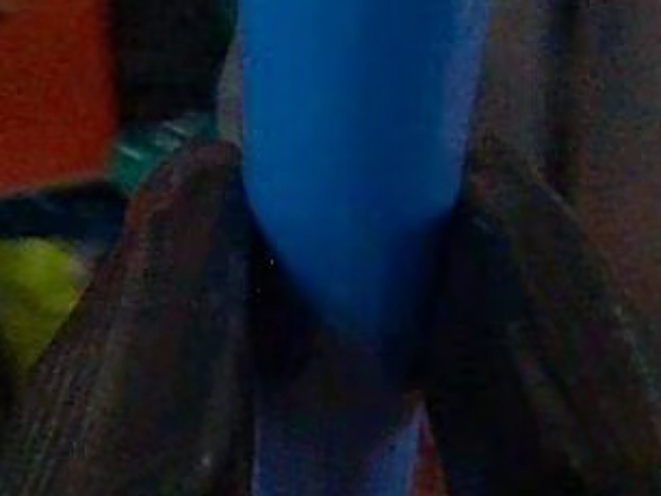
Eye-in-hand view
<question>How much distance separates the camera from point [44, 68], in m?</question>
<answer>0.806</answer>
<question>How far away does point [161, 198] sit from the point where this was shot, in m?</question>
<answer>0.078</answer>
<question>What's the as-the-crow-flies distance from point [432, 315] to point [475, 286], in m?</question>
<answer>0.010</answer>
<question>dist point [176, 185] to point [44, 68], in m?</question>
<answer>0.789</answer>
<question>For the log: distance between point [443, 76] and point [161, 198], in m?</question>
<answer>0.027</answer>
